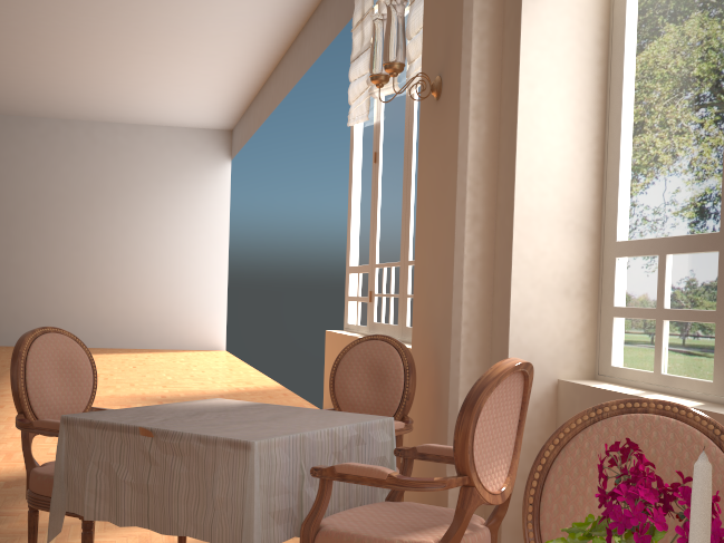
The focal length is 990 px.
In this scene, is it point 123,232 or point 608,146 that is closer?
point 608,146

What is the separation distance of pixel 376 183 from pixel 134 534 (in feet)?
11.6

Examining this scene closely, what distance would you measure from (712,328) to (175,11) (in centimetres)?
855

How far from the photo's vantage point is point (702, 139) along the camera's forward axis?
314 centimetres

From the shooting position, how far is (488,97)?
3.85 metres

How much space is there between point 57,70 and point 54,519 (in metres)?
11.4

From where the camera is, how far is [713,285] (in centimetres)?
304

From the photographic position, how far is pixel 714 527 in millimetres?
692

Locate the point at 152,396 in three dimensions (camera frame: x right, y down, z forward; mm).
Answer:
(-2117, 1261, 9877)

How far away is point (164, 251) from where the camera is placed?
17692 mm

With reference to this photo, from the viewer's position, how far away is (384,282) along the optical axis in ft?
22.4

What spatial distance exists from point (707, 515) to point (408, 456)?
2.58m

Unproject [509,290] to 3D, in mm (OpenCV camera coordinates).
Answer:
(544, 71, 3676)

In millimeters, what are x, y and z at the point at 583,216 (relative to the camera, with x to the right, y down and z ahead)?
(828, -202, 3734)

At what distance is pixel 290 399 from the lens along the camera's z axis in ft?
32.9

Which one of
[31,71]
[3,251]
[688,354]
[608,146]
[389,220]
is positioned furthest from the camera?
[3,251]

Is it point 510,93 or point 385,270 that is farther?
point 385,270

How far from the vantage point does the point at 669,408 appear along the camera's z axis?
164 centimetres

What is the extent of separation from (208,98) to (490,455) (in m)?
13.1

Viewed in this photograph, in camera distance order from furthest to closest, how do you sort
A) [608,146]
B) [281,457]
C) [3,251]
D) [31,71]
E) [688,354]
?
[3,251] > [31,71] > [608,146] > [688,354] > [281,457]

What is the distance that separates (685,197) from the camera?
127 inches

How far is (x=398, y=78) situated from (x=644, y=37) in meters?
3.26

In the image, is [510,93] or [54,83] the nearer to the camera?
[510,93]
